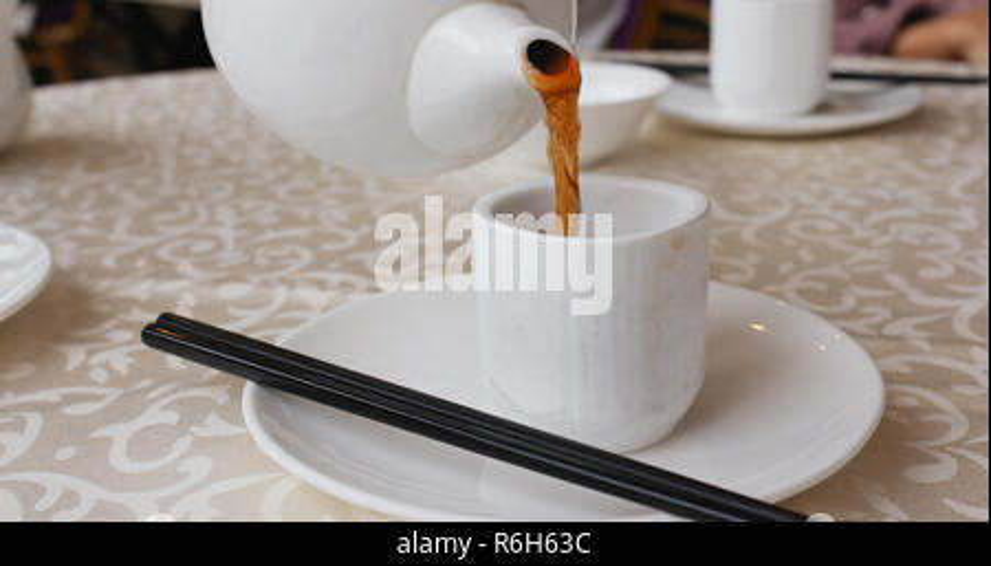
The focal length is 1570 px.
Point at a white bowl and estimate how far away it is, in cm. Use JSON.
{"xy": [604, 111], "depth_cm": 68.1}
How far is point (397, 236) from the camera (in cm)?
61.7
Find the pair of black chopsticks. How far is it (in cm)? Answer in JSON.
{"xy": [459, 421], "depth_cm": 40.1}
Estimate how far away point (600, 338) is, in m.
0.402
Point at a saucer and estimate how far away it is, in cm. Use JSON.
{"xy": [723, 439], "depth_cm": 42.3}
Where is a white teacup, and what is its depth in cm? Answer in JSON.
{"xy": [602, 324], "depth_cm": 40.0}
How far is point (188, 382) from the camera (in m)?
0.473
